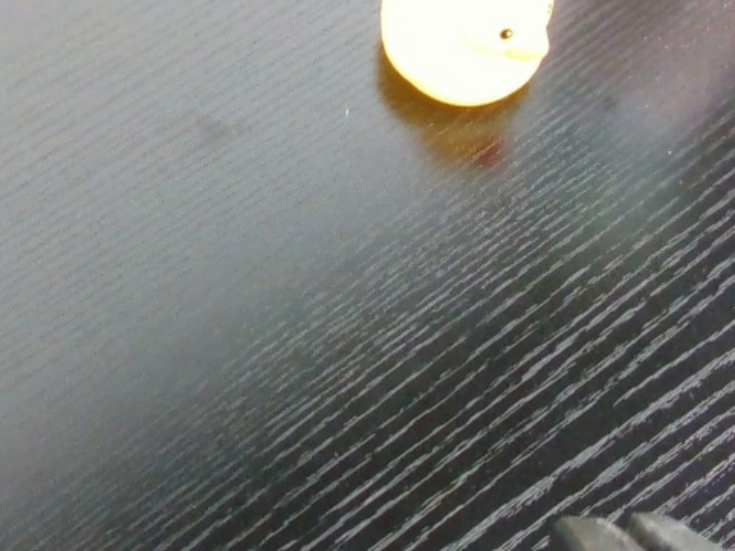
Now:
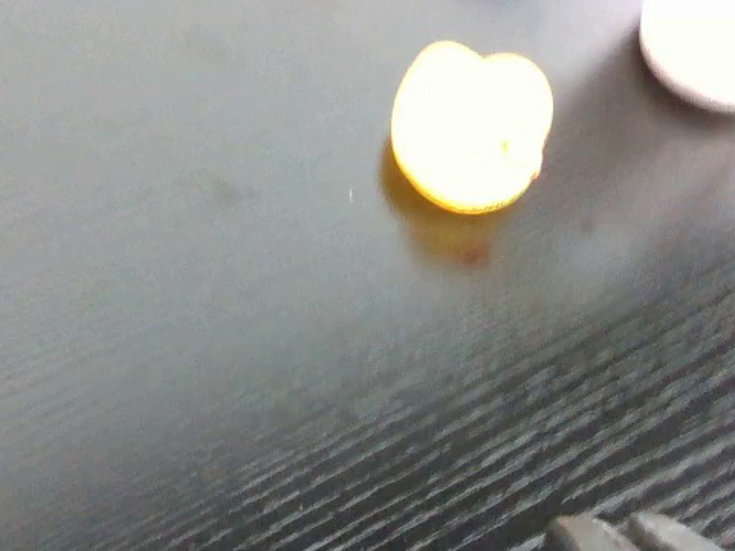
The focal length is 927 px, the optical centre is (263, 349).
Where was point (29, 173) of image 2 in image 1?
[6, 143]
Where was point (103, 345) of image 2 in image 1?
[109, 315]
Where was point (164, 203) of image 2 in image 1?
[150, 153]
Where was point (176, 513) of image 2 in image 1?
[209, 479]
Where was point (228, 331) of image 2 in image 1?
[236, 280]
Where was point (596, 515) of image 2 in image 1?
[651, 416]
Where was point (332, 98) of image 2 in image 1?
[313, 6]
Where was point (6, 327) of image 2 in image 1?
[8, 311]
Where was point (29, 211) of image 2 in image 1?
[12, 184]
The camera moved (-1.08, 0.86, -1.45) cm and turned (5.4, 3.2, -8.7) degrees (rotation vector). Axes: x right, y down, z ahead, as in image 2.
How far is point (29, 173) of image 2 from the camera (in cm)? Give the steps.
Same point in image 1: (6, 143)
Lens distortion: small
With the camera's turn undone = (6, 143) rotated by (-5.4, -3.2, 8.7) degrees = (-18, 190)
Disparity in x = -18 - 29 = -47 px
Pixels from centre = -18 - 263 = -281 px
Depth = (focal length * move right - pixels from centre * move ahead) / disparity = (927 * (-1.08) - (-281) * (-1.45)) / (-47) = (-1001.16 - 407.45) / (-47) = -1408.61 / (-47) = 30.0 cm
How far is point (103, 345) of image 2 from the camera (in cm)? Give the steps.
Same point in image 1: (109, 315)
Lens distortion: small
With the camera's turn undone = (109, 315) rotated by (-5.4, -3.2, 8.7) degrees = (56, 375)
Disparity in x = 56 - 103 = -47 px
Pixels from centre = 56 - 263 = -207 px
Depth = (focal length * move right - pixels from centre * move ahead) / disparity = (927 * (-1.08) - (-207) * (-1.45)) / (-47) = (-1001.16 - 300.15) / (-47) = -1301.31 / (-47) = 27.7 cm
